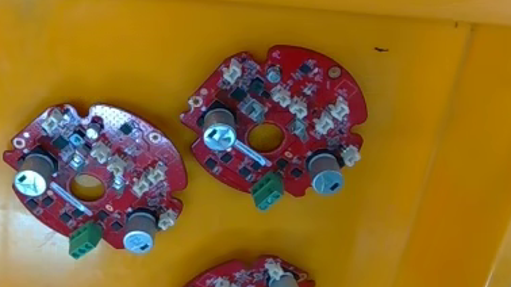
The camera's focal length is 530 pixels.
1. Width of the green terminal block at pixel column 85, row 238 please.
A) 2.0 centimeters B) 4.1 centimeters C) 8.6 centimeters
A) 2.0 centimeters
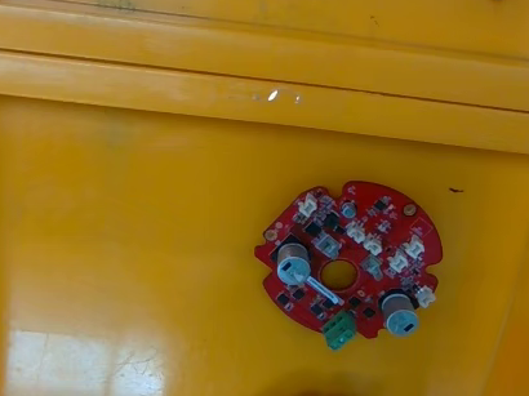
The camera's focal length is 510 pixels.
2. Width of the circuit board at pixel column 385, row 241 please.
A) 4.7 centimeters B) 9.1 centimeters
B) 9.1 centimeters
